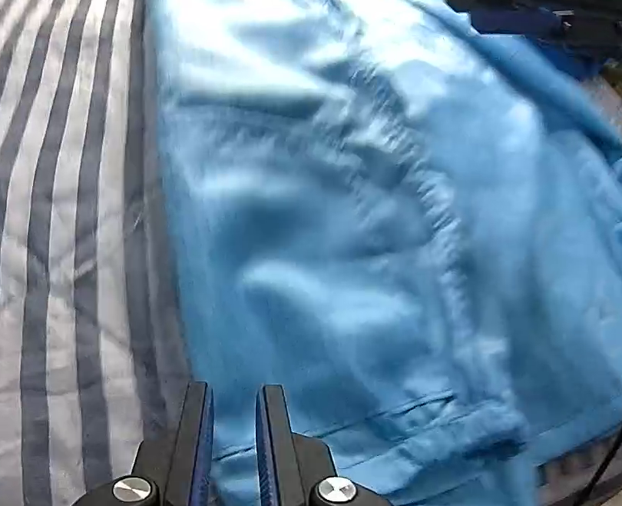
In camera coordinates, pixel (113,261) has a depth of 7.9 inches.
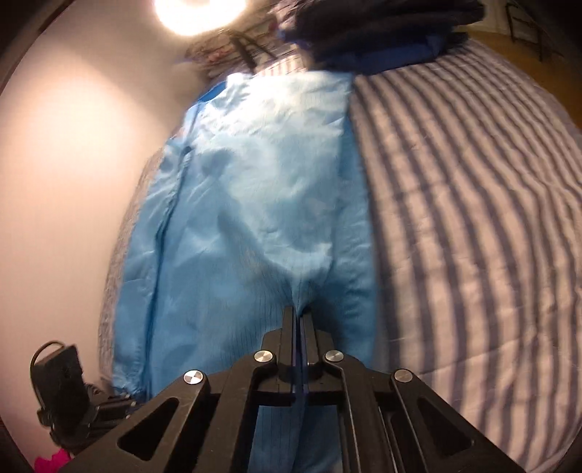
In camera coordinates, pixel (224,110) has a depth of 13.8 inches.
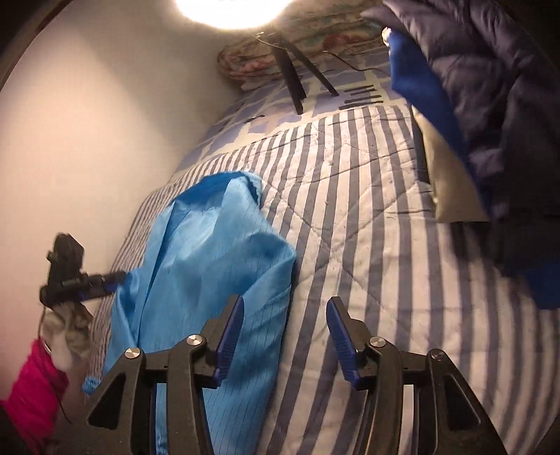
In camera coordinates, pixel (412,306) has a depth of 4.6 inches.
